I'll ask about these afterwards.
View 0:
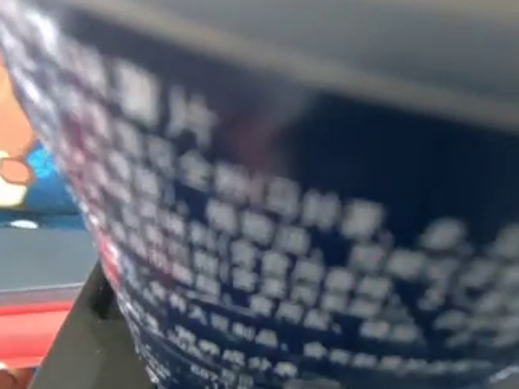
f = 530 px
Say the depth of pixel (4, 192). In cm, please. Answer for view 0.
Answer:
About 30.9 centimeters from the camera.
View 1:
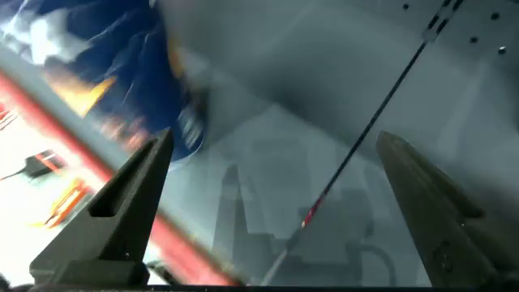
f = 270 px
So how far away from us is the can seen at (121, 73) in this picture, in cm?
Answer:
Depth: 12.2 centimeters.
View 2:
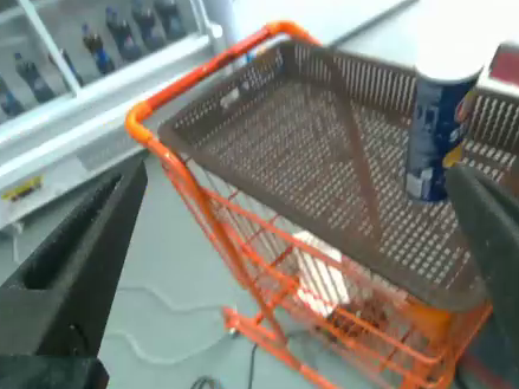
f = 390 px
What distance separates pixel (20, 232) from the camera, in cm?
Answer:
About 184.7 centimeters.
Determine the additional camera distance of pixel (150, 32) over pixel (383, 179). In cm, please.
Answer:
It's 113.1 centimeters farther away.
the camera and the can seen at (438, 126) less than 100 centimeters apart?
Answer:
yes
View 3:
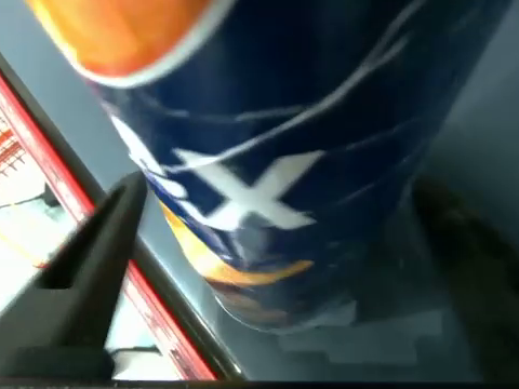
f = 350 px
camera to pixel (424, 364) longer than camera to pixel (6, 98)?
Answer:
no
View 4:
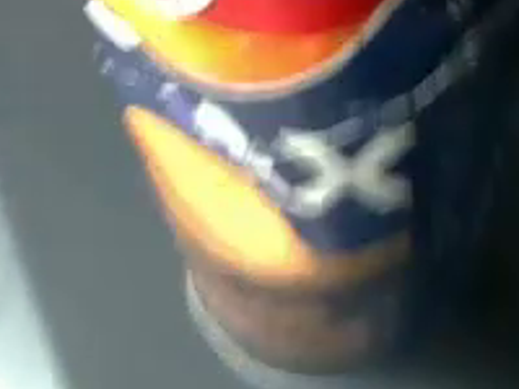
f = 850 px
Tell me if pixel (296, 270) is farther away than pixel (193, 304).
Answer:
no
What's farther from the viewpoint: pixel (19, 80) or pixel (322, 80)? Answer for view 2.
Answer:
That's pixel (19, 80).
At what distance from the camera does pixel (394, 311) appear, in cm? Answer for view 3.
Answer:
Pixel (394, 311) sits about 15.2 centimeters away.
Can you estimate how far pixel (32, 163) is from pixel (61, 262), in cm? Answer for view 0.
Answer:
Around 6.6 centimeters.
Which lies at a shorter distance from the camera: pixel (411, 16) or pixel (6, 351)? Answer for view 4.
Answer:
Pixel (411, 16) is the nearer one.
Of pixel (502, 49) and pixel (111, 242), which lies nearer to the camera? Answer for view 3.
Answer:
That would be pixel (111, 242).
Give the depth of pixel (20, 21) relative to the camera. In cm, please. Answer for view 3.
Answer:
Roughly 30.4 centimeters from the viewpoint.
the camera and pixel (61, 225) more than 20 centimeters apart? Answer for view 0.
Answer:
yes
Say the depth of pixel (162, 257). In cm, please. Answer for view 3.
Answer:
About 18.6 centimeters from the camera.
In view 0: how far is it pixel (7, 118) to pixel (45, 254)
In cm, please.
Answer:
My estimate is 9.1 centimeters.
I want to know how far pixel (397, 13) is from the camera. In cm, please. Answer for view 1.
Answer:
Its depth is about 28.3 centimeters.
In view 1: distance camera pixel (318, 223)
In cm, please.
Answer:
Pixel (318, 223) sits about 19.5 centimeters away.
